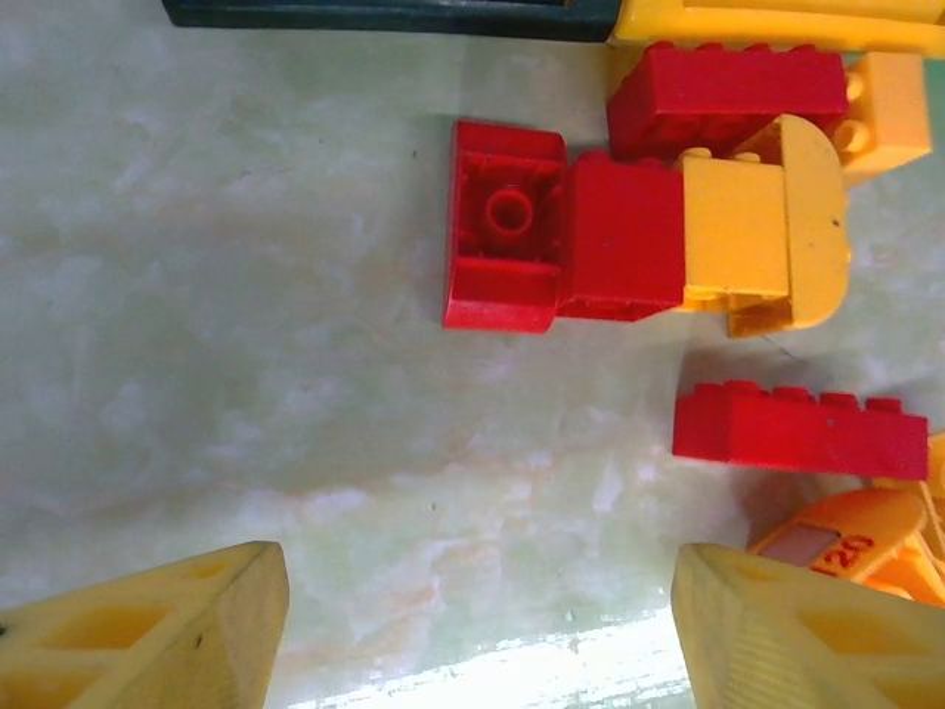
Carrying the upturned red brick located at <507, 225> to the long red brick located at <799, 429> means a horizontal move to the right in the frame.
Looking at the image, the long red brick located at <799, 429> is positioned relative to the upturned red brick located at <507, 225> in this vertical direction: down.
